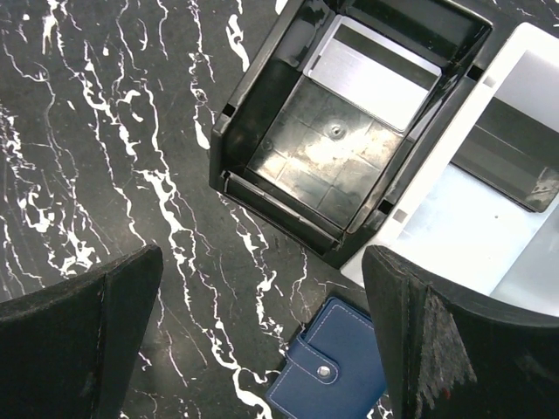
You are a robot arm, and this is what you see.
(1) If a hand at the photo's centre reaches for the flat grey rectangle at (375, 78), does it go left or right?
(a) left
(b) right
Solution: b
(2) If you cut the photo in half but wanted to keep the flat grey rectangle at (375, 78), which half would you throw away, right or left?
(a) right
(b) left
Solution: b
